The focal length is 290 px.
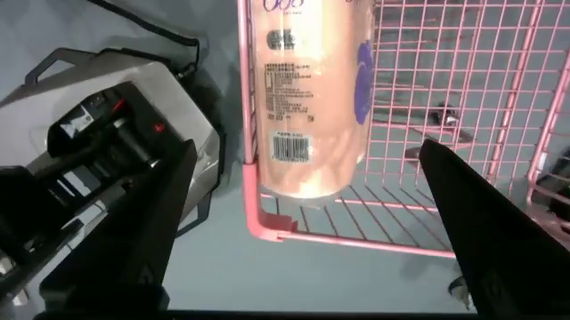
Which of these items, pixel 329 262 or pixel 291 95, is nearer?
pixel 291 95

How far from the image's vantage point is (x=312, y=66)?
0.205 m

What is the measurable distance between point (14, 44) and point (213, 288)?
1.086 metres

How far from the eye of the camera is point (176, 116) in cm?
74.9

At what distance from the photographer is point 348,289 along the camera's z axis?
3.705 feet

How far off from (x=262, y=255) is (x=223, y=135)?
0.514 metres

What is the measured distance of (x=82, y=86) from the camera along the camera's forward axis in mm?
725

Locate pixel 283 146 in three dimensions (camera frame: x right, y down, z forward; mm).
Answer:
(2, -13, 228)

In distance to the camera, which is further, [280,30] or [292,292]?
[292,292]

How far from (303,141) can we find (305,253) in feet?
3.033

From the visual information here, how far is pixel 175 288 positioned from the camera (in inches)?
48.42

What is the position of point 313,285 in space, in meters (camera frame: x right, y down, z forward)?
(0.128, 0.484, 1.142)

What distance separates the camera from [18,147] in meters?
0.817

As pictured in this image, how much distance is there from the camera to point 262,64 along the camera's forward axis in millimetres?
217

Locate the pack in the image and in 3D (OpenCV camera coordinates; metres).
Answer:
(306,98), at (0.018, -0.047, 0.212)

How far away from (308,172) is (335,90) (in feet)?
0.219

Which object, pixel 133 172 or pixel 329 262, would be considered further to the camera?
pixel 329 262

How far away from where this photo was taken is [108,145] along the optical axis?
77.5 cm
